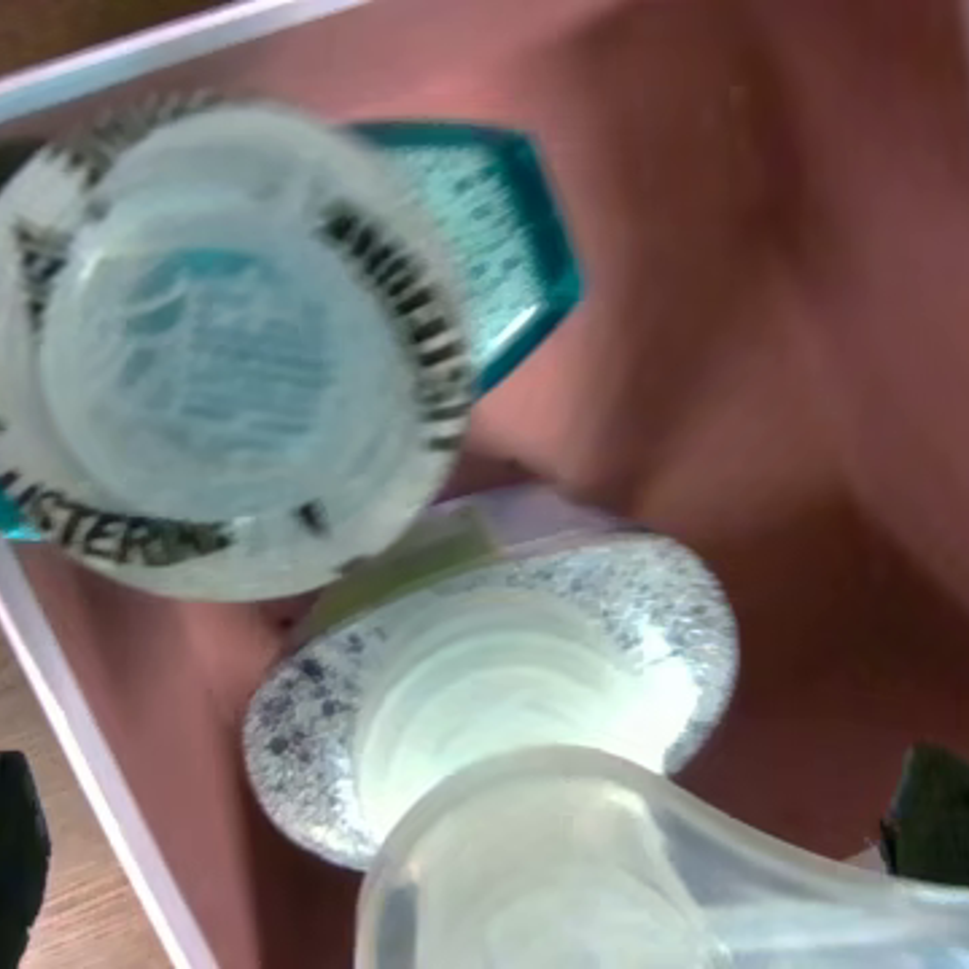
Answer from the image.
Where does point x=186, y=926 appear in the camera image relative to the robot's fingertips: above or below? below
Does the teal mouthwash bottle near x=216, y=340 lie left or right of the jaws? left
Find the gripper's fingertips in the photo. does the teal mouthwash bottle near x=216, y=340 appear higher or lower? higher
